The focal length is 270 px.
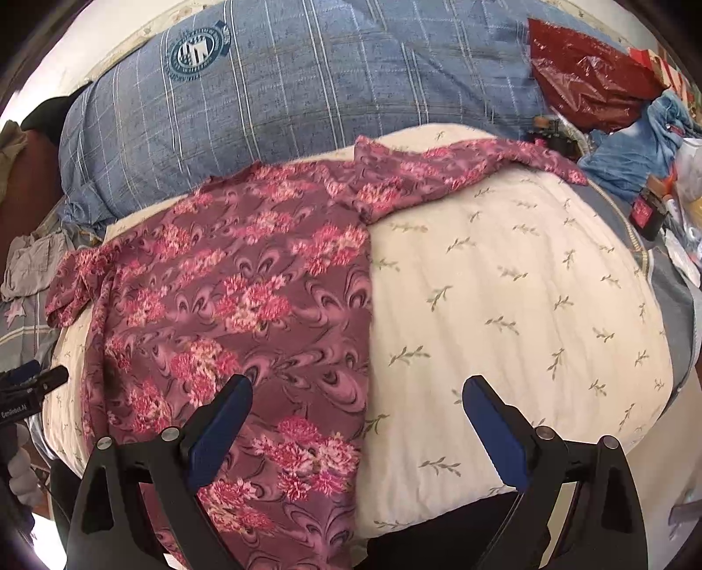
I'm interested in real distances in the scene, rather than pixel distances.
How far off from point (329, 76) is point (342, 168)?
212 millimetres

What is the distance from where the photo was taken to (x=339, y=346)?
169mm

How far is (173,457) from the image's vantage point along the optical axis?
5.2 centimetres

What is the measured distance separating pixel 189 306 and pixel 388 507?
0.237 metres

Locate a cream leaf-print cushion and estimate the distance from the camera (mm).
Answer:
[517,307], 177 mm

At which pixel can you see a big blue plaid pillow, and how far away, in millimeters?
(307, 83), 359 millimeters

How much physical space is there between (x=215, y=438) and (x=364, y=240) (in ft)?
0.617

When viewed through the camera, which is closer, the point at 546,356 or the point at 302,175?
the point at 546,356

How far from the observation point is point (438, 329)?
0.180 m

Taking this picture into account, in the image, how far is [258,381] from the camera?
0.156 meters

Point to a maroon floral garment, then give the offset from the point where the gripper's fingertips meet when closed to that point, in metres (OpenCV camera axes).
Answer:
(245, 298), offset (-0.095, -0.038, 0.089)

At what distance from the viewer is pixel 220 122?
1.248ft

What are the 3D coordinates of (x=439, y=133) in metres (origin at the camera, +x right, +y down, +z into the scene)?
(0.145, -0.285, 0.383)

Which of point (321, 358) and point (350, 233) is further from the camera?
point (350, 233)

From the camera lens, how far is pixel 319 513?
13.1cm

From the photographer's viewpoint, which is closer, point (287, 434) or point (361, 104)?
point (287, 434)

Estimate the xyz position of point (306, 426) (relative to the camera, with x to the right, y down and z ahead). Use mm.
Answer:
(-30, 77, 150)

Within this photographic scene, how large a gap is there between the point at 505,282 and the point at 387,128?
0.370 metres

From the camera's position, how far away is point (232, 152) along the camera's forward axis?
1.362 ft

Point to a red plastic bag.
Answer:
(588, 83)

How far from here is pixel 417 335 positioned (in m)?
0.181
